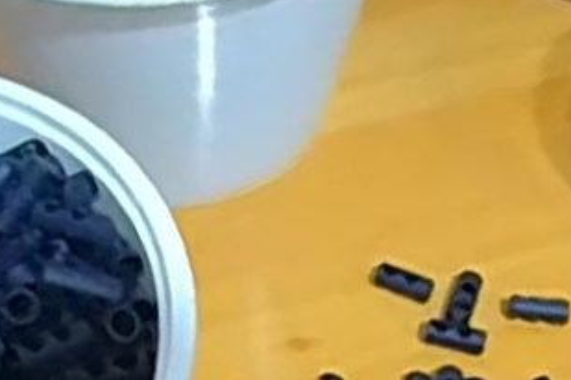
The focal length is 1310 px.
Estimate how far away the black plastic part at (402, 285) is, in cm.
41.8
